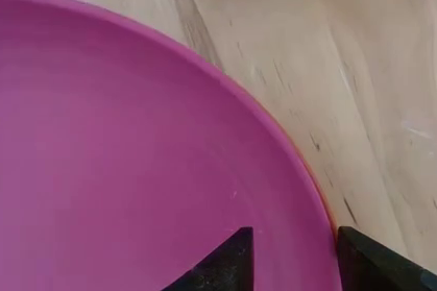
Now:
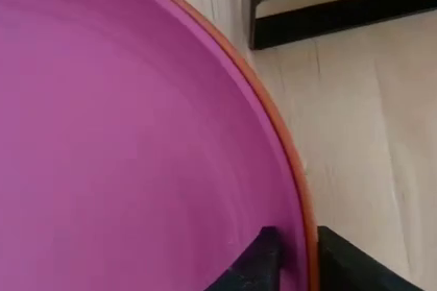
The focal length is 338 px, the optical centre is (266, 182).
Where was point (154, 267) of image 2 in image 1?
[136, 182]
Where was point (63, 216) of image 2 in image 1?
[50, 152]
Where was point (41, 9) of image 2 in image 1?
out of view
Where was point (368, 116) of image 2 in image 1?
[306, 8]
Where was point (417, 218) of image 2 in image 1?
[371, 98]
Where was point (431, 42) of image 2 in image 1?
out of view
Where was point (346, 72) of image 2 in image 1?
out of view
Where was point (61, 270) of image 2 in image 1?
[59, 200]
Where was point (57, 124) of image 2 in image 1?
[28, 70]
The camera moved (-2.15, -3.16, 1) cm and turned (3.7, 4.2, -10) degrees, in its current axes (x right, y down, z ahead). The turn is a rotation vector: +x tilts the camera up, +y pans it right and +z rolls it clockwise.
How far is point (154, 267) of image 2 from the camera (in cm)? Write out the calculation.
Same point in image 1: (136, 182)
Lens distortion: small
With the camera's turn undone = (136, 182) rotated by (-3.7, -4.2, 10) degrees = (107, 179)
Parallax in y = 179 - 267 = -88 px
Pixels from centre = 179 - 182 = -3 px
Depth = (focal length × move down - pixels from centre × move ahead) / parallax = (338 × (-3.16) - (-3) × 1) / (-88) = (-1068.08 - (-3)) / (-88) = -1065.08 / (-88) = 12.1 cm
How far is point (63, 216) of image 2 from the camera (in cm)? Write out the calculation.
Same point in image 1: (50, 152)
Lens distortion: small
With the camera's turn undone = (50, 152) rotated by (-3.7, -4.2, 10) degrees = (22, 132)
Parallax in y = 132 - 216 = -84 px
Pixels from centre = 132 - 182 = -50 px
Depth = (focal length × move down - pixels from centre × move ahead) / parallax = (338 × (-3.16) - (-50) × 1) / (-84) = (-1068.08 - (-50)) / (-84) = -1018.08 / (-84) = 12.1 cm
